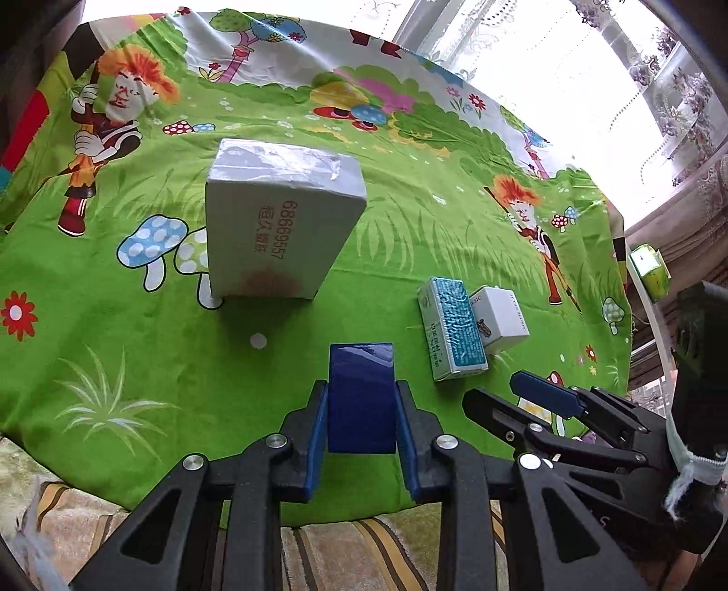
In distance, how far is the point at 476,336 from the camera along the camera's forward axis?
0.180 metres

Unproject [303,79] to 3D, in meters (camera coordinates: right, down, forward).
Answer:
(-0.083, -0.350, 0.302)

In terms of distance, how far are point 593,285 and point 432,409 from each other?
39.2 cm

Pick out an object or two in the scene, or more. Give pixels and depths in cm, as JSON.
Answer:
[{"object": "dark blue box", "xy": [362, 396], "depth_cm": 11.2}]

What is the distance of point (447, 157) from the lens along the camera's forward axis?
1.231ft

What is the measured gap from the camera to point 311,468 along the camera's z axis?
72mm

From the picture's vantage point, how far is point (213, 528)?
0.053 metres

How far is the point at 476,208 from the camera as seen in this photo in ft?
1.096

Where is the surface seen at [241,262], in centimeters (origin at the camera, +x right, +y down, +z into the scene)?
(-5.7, -2.5, 12.7)

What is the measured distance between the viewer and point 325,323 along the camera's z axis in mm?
176

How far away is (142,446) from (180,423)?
2.7 centimetres

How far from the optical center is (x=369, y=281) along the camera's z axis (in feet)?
0.675

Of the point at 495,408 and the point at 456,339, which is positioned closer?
the point at 495,408

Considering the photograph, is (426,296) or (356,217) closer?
(356,217)

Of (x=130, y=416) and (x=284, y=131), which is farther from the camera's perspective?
(x=284, y=131)

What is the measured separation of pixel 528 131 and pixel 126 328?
77.0cm

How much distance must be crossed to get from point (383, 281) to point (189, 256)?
5.54 inches

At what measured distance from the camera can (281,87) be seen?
29.0cm
